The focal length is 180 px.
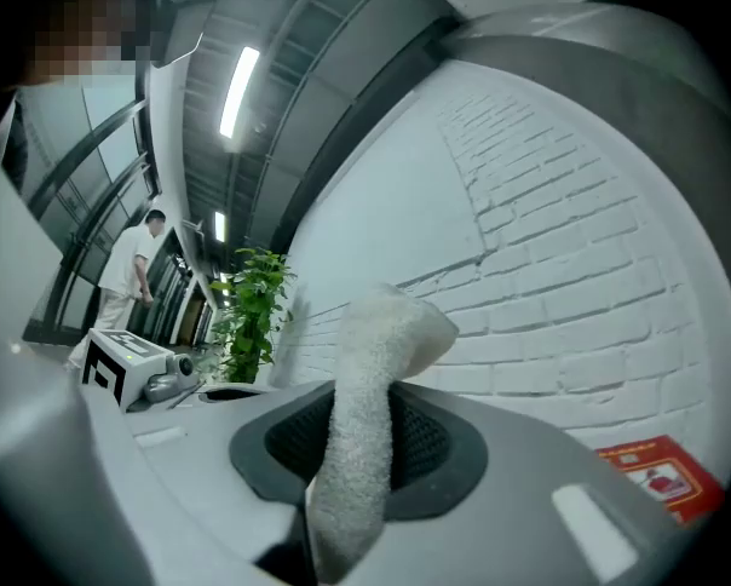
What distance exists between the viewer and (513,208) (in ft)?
1.142

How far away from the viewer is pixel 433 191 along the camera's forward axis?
591mm

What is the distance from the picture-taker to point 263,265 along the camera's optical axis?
127.5 centimetres

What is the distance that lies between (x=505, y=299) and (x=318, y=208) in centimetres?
226.6

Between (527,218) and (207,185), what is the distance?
4309mm

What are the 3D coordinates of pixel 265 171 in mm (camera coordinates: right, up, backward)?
(-1441, 1758, -2158)

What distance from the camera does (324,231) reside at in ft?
4.990

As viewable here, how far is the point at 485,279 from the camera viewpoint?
0.373 metres

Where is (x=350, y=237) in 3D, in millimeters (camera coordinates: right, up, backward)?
(-88, 322, -1040)

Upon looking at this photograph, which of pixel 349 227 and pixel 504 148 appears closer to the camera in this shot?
pixel 504 148

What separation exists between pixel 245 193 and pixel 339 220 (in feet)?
8.389

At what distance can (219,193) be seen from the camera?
258.2 cm

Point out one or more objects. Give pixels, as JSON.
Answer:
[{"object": "off-white folded terry cloth", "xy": [373, 350]}]

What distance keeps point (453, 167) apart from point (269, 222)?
10.941ft

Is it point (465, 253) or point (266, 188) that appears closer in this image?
point (465, 253)

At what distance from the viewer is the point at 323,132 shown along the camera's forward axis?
5.613 ft

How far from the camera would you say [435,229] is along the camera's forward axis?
53.8 cm

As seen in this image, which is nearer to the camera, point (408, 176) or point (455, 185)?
point (455, 185)
